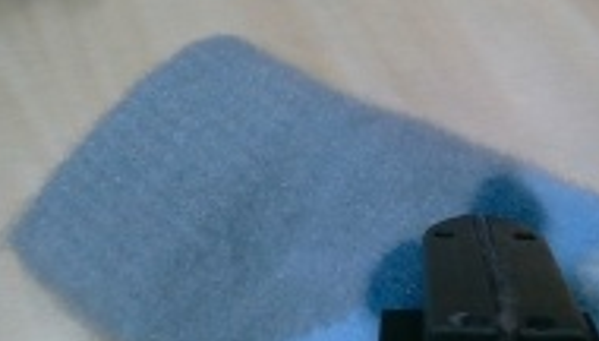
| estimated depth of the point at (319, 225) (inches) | 4.1 |
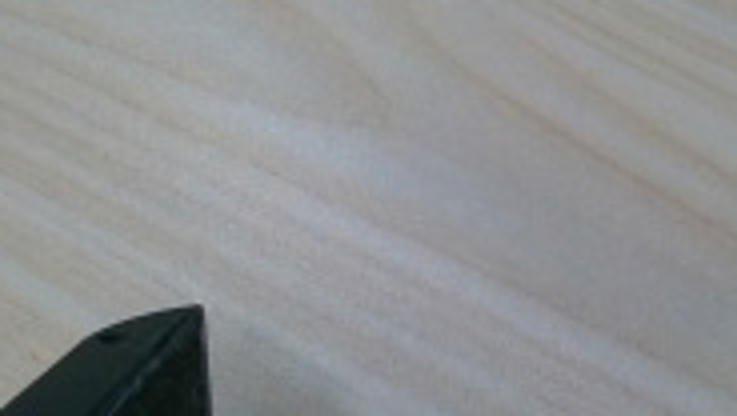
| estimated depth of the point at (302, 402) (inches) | 4.3 |
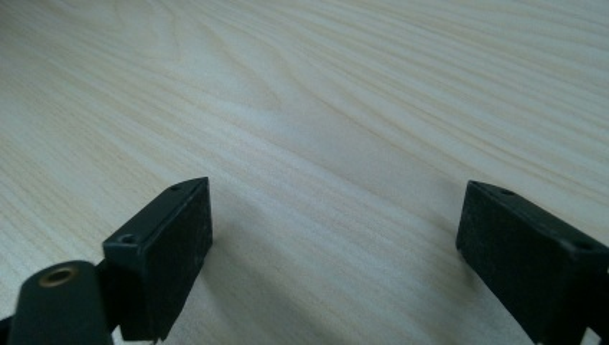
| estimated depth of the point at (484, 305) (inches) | 3.7 |
